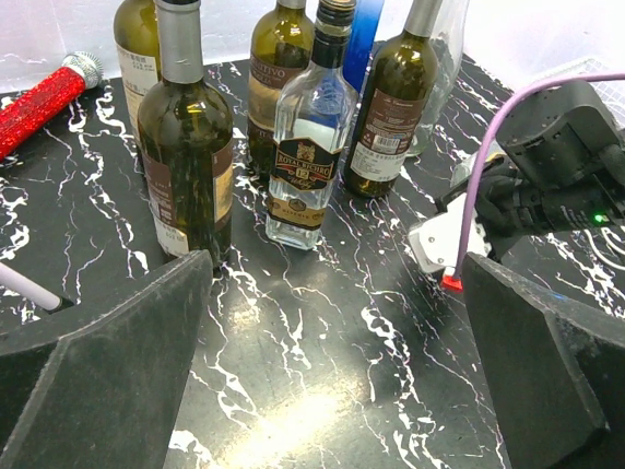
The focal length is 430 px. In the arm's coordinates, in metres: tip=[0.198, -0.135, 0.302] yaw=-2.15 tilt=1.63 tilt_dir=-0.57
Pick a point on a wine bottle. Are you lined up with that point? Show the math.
Wine bottle: at (404, 67)
Where the gripper would land, going straight down: (265, 463)
Offset right in the image: about 0.088 m
Offset up in the image: about 0.325 m
Image right, in the arm's axes = (cos(yaw), sin(yaw)) = (cos(-2.15), sin(-2.15)) = (-0.547, -0.837)
Image up, in the arm's axes = (-sin(yaw), cos(yaw)) = (0.837, -0.547)
Move = offset right * image right + offset up * image up = 0.088 * (-0.547, -0.837) + 0.325 * (0.837, -0.547) = (0.224, -0.251) m
Goal = tip + move = (0.198, -0.135) + (0.224, -0.251) = (0.422, -0.386) m
Length of the move = sqrt(0.224^2 + (-0.251)^2) = 0.336 m
Lined up (within 0.02 m)? 0.336 >= 0.02, so no
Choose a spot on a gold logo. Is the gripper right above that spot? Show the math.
Gold logo: at (307, 151)
Where the gripper would land, going straight down: (265, 463)
Offset right in the image: about 0.000 m
Offset up in the image: about 0.220 m
Image right, in the arm's axes = (cos(yaw), sin(yaw)) = (cos(-2.15), sin(-2.15)) = (-0.547, -0.837)
Image up, in the arm's axes = (-sin(yaw), cos(yaw)) = (0.837, -0.547)
Move = offset right * image right + offset up * image up = 0.000 * (-0.547, -0.837) + 0.220 * (0.837, -0.547) = (0.184, -0.120) m
Goal = tip + move = (0.198, -0.135) + (0.184, -0.120) = (0.382, -0.255) m
Length of the move = sqrt(0.184^2 + (-0.120)^2) = 0.220 m
Lined up (within 0.02 m)? 0.220 >= 0.02, so no
